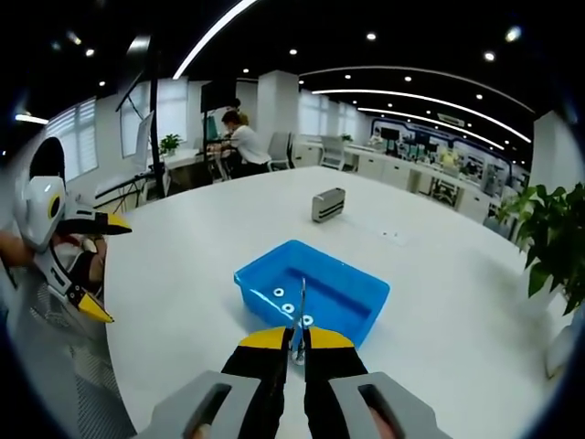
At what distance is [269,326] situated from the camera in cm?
22.8

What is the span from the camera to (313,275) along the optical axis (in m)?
0.30

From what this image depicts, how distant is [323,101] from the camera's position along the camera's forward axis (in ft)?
16.53

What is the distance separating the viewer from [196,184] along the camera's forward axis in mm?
2470

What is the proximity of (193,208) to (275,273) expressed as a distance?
403 mm

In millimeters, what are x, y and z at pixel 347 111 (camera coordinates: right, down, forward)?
(1801, -4132, 5406)

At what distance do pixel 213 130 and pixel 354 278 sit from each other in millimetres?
1959

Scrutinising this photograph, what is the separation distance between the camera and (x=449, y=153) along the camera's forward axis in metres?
3.17

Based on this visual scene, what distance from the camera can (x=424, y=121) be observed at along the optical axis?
13.374ft

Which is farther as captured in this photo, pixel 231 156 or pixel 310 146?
pixel 310 146

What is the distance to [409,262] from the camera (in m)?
0.35

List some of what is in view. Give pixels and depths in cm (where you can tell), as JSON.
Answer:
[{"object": "tweezers", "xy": [303, 294]}, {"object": "white shirt", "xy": [244, 139], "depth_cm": 197.3}, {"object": "broad white counter", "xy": [184, 248], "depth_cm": 35.8}]

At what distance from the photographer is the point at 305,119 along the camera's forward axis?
5030 mm

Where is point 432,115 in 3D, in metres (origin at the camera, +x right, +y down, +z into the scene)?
(4.043, -3.446, 3.762)

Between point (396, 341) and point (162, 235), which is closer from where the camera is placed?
point (396, 341)

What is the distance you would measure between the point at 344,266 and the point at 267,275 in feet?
0.36

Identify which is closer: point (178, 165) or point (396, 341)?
point (396, 341)

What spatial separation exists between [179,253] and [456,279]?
1.922 feet
